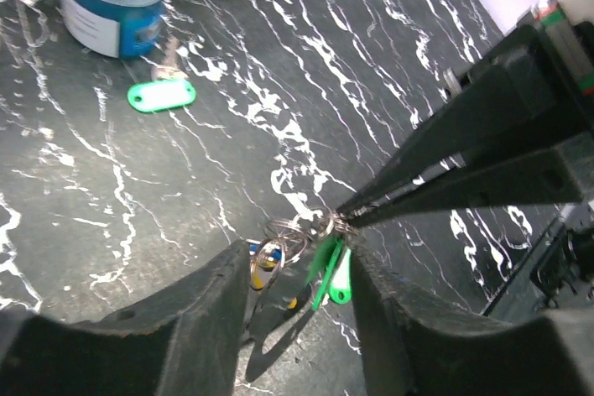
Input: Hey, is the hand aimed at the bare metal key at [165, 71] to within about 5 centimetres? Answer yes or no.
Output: no
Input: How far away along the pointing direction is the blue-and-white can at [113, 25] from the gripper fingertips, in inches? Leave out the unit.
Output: 6.5
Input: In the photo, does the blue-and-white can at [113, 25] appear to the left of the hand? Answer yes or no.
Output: yes
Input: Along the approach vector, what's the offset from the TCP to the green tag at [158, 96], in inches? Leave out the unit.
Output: 6.1
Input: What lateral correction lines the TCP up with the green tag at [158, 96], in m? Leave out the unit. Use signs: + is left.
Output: 0.107
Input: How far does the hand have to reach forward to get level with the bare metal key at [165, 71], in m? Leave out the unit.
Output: 0.181
